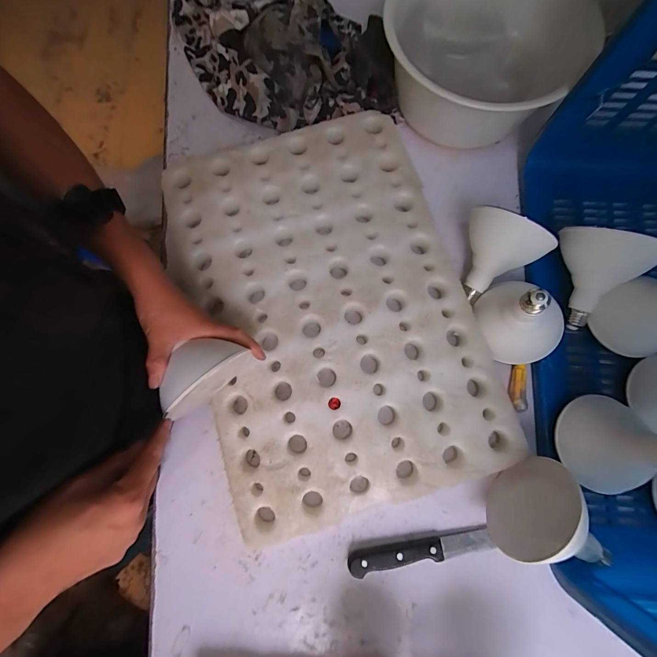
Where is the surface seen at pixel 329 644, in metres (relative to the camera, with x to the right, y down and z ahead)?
(0.001, 0.381, 0.393)

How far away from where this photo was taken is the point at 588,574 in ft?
1.206

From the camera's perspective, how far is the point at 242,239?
474 mm

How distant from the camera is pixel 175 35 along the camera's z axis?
57.9 centimetres

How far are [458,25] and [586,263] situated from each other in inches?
13.49

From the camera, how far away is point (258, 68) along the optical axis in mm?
504

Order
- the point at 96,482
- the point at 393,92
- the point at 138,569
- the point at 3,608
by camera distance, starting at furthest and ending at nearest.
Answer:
the point at 138,569, the point at 393,92, the point at 96,482, the point at 3,608

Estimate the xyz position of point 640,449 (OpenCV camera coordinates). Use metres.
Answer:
(0.330, 0.128, 0.345)

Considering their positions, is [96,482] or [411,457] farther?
[411,457]

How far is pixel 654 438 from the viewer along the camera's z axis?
13.40 inches

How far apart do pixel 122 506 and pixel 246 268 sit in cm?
31.2

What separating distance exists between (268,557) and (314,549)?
0.192 feet

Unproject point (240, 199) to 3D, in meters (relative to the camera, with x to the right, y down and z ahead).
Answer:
(-0.130, -0.191, 0.483)

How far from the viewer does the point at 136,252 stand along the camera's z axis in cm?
33.8

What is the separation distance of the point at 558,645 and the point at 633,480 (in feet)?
0.702

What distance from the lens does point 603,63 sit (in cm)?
36.0

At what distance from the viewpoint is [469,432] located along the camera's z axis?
409 mm

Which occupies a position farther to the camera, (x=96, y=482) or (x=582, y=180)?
(x=582, y=180)

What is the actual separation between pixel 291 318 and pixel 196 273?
0.152 m

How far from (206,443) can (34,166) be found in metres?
0.349

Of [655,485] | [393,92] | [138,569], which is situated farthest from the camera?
[138,569]

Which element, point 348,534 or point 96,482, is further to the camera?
point 348,534

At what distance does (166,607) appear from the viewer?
403 millimetres
